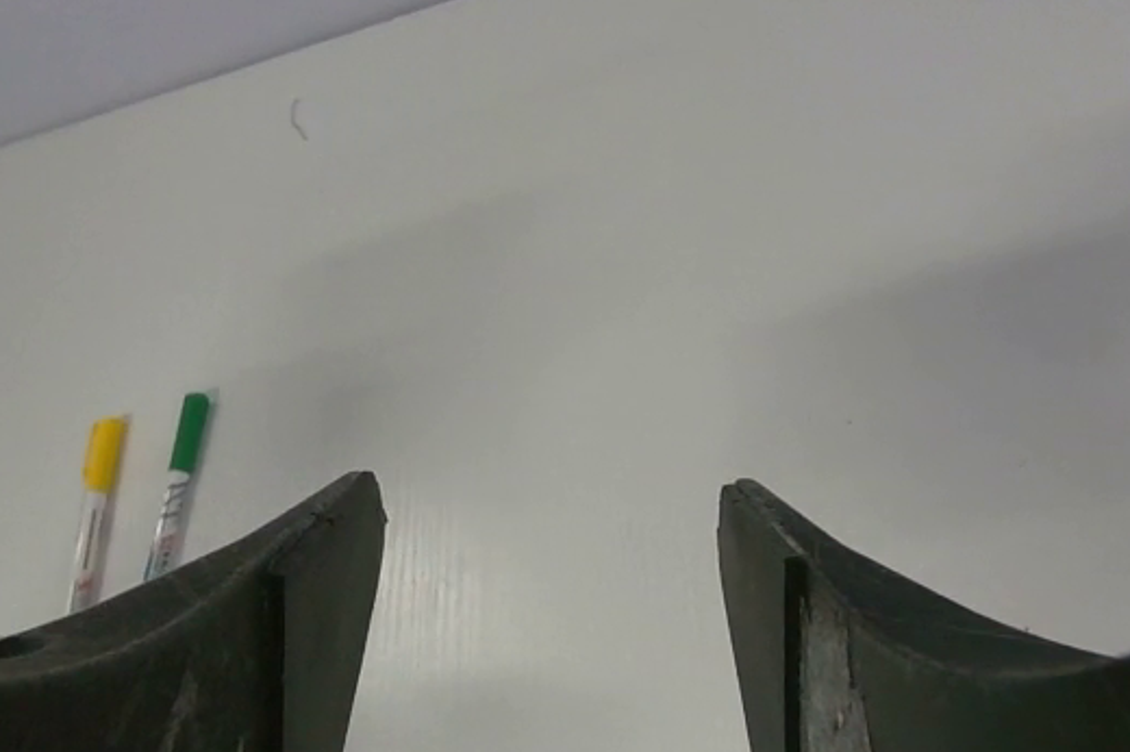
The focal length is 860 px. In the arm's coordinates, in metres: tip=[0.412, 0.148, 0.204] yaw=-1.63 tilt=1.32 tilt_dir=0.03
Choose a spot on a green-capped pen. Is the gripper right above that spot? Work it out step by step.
Green-capped pen: at (168, 540)
Spot straight below the gripper: (757, 635)
Gap right in the image ≈ -0.280 m
Gap up in the image ≈ 0.057 m
Image right, in the arm's axes = (cos(yaw), sin(yaw)) = (cos(-1.63), sin(-1.63)) = (-0.059, -0.998)
Image up, in the arm's axes = (-sin(yaw), cos(yaw)) = (0.998, -0.059)
Move = gap right · image right + gap up · image up = -0.280 · (-0.059, -0.998) + 0.057 · (0.998, -0.059) = (0.073, 0.276) m
New position = tip + move = (0.412, 0.148) + (0.073, 0.276) = (0.485, 0.424) m
Length of the move = √(0.073² + 0.276²) = 0.285 m
Lined up (within 0.02 m)? 0.285 ≥ 0.02, so no
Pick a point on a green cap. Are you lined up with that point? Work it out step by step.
Green cap: at (198, 403)
Spot straight below the gripper: (757, 635)
Gap right in the image ≈ -0.272 m
Gap up in the image ≈ 0.126 m
Image right, in the arm's axes = (cos(yaw), sin(yaw)) = (cos(-1.63), sin(-1.63)) = (-0.059, -0.998)
Image up, in the arm's axes = (-sin(yaw), cos(yaw)) = (0.998, -0.059)
Move = gap right · image right + gap up · image up = -0.272 · (-0.059, -0.998) + 0.126 · (0.998, -0.059) = (0.142, 0.264) m
New position = tip + move = (0.412, 0.148) + (0.142, 0.264) = (0.554, 0.412) m
Length of the move = √(0.142² + 0.264²) = 0.300 m
Lined up (within 0.02 m)? 0.300 ≥ 0.02, so no
